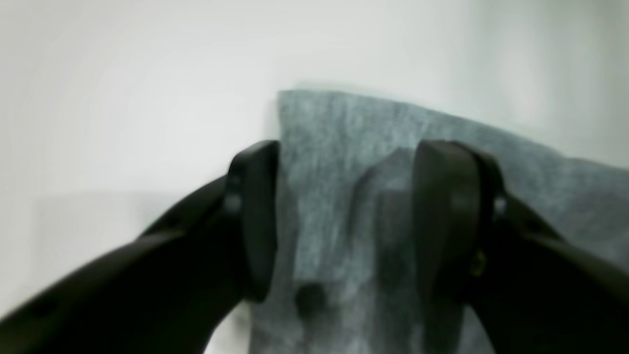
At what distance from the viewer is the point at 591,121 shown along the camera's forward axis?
14.3cm

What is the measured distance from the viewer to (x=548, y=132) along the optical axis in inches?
5.65

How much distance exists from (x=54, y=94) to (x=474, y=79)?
0.511 ft

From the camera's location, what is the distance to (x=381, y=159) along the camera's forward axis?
0.415 ft

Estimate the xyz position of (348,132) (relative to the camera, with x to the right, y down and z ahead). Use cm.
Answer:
(1.2, -1.5, 12.6)

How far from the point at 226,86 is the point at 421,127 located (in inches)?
2.89

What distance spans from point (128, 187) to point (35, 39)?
0.198 feet

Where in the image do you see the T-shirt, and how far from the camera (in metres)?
(605, 226), 0.130 metres

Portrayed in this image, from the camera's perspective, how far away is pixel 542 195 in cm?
12.9

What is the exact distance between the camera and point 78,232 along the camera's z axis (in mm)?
151

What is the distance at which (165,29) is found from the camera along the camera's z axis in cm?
14.6

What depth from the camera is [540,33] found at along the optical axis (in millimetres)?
141

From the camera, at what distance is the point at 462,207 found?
0.265ft

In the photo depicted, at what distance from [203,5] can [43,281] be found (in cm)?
11.8

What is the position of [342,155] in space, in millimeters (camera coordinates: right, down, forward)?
(10, -7, 126)
